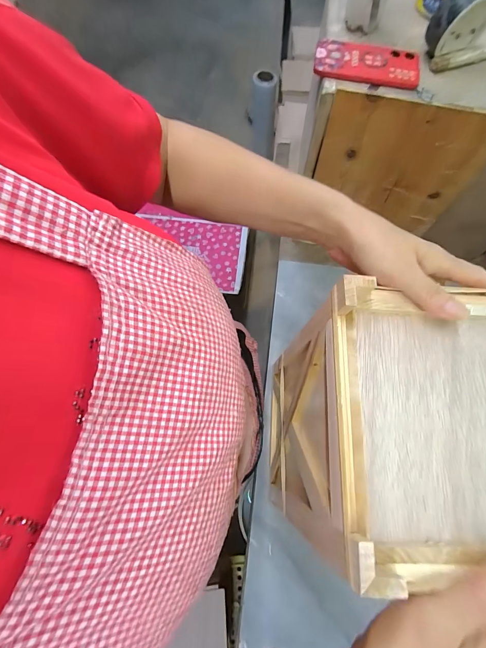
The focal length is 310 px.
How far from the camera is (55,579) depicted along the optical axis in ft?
0.457

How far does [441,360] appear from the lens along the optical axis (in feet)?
0.808

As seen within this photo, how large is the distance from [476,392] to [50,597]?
0.298 metres

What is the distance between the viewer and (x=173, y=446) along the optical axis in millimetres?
175

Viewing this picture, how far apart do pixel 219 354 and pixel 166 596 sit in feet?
0.443

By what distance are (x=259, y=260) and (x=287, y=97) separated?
72.4 cm

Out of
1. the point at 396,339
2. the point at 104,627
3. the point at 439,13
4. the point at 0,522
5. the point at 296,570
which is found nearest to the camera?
the point at 0,522

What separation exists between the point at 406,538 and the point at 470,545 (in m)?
0.042

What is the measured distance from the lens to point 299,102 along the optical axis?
104.1 cm

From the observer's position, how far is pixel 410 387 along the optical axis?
0.241m

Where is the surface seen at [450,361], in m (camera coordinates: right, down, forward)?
(0.179, 0.032, 0.246)

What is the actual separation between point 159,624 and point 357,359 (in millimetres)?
204

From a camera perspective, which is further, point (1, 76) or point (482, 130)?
point (482, 130)

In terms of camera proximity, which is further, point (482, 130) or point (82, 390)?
point (482, 130)

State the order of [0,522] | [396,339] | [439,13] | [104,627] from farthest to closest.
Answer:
[439,13] > [396,339] > [104,627] > [0,522]

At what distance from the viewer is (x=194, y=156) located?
29.6 centimetres

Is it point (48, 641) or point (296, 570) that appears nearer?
point (48, 641)

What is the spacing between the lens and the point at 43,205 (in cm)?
15.4

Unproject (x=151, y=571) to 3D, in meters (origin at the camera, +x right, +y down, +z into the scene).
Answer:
(-0.046, 0.129, 0.164)

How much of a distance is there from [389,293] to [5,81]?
0.283 m

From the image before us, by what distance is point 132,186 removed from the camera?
25.7cm

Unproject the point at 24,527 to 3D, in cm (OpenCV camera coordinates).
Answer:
(-8.8, 8.4, 13.6)

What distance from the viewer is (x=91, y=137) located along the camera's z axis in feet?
0.713
